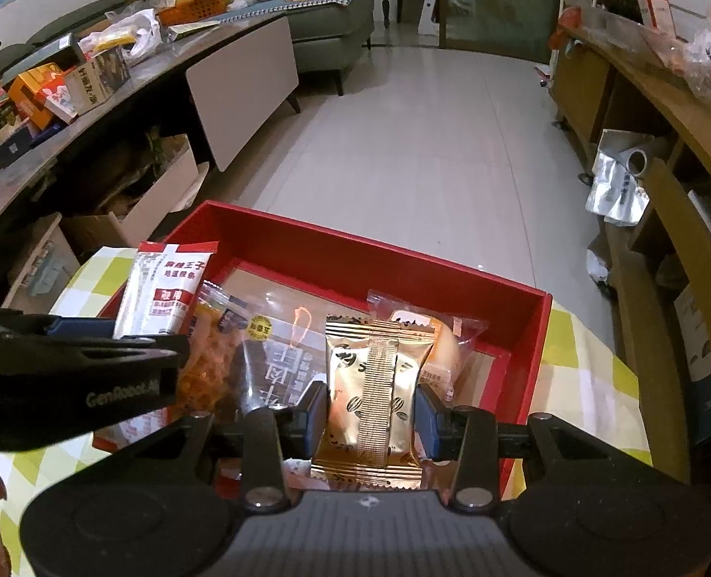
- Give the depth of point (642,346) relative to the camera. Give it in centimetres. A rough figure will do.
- 36 cm.
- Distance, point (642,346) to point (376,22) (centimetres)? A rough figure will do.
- 298 cm.
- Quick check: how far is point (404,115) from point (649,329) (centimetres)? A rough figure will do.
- 95 cm.
